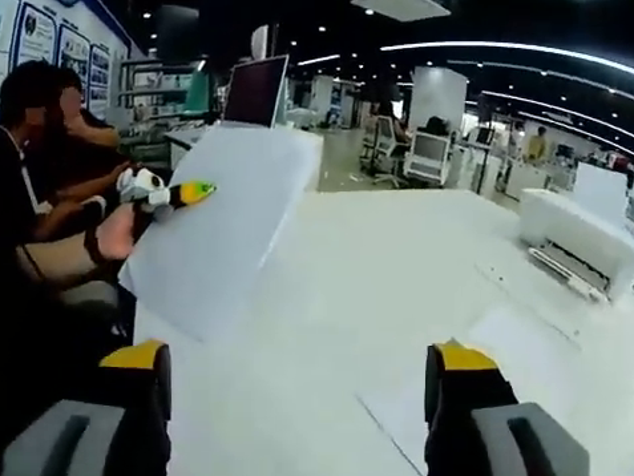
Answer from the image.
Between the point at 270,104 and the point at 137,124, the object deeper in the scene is the point at 137,124.
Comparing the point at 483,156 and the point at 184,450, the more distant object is the point at 483,156.
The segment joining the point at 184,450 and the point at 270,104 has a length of 81 cm.
